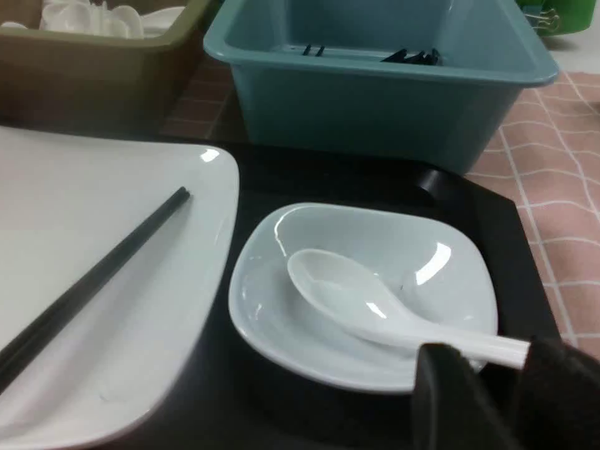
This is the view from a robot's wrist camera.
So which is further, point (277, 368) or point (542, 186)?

point (542, 186)

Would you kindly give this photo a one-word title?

Tableware

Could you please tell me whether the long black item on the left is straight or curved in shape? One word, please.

Straight

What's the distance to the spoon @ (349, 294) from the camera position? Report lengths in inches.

12

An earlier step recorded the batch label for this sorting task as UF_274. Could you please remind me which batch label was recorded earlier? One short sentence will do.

The recorded batch label was UF_274.

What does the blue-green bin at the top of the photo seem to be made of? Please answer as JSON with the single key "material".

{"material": "plastic"}

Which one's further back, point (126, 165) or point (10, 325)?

point (126, 165)

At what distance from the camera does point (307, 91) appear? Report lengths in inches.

15

